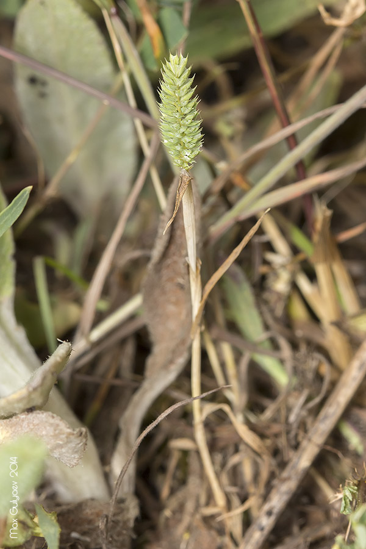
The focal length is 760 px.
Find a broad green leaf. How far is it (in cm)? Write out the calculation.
Location: (249, 320)
Endpoints: (229, 269), (282, 386)
Size in the image = sqrt((282 - 229)**2 + (386 - 269)**2) = 128 px
Real size ~ 4.3 cm
Distance = focal length * real size / size in the image = 760 * 4.3 / 128 = 25.5 cm
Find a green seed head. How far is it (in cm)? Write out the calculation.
Location: (179, 112)
Endpoints: (171, 53), (185, 168)
Size in the image = sqrt((185 - 171)**2 + (168 - 53)**2) = 116 px
Real size ~ 2.6 cm
Distance = focal length * real size / size in the image = 760 * 2.6 / 116 = 17.0 cm
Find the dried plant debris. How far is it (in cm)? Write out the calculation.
Location: (160, 327)
Endpoints: (129, 490), (194, 188)
Size in the image = sqrt((194 - 129)**2 + (490 - 188)**2) = 309 px
Real size ~ 9.4 cm
Distance = focal length * real size / size in the image = 760 * 9.4 / 309 = 23.1 cm
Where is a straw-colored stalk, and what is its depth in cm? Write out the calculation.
Location: (183, 157)
Endpoints: (174, 57), (217, 505)
Size in the image = sqrt((217 - 174)**2 + (505 - 57)**2) = 450 px
Real size ~ 10.4 cm
Distance = focal length * real size / size in the image = 760 * 10.4 / 450 = 17.6 cm
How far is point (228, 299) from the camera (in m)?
0.26
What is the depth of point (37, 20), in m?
0.26
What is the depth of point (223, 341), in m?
0.25
